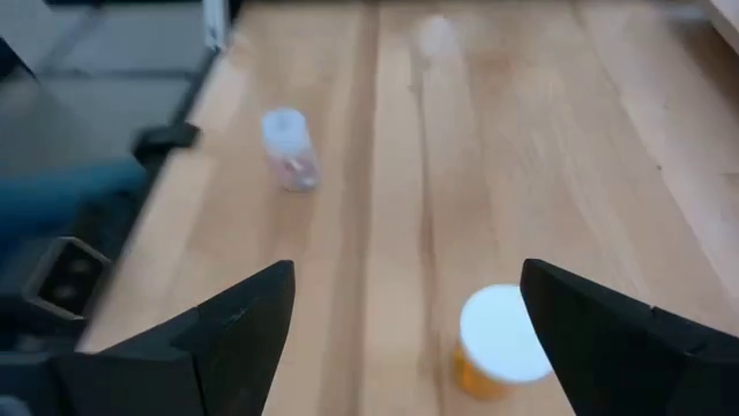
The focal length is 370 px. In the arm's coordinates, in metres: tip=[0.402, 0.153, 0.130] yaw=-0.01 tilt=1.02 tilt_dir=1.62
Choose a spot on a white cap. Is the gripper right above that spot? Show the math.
White cap: pixel (504, 351)
Spot straight below the gripper: (410, 385)
Gap right in the picture ≈ 0.042 m
Gap up in the picture ≈ -0.001 m
Picture right, in the arm's axes = (cos(yaw), sin(yaw)) = (cos(-0.01), sin(-0.01)) = (1.000, -0.010)
Picture up, in the arm's axes = (-sin(yaw), cos(yaw)) = (0.010, 1.000)
Move = gap right * picture right + gap up * picture up = 0.042 * (1.000, -0.010) + (-0.001) * (0.010, 1.000) = (0.042, -0.001) m
New position = tip + move = (0.402, 0.153) + (0.042, -0.001) = (0.444, 0.152) m
Length of the move = sqrt(0.042^2 + (-0.001)^2) = 0.042 m
Lined up (within 0.02 m)? 0.042 >= 0.02, so no
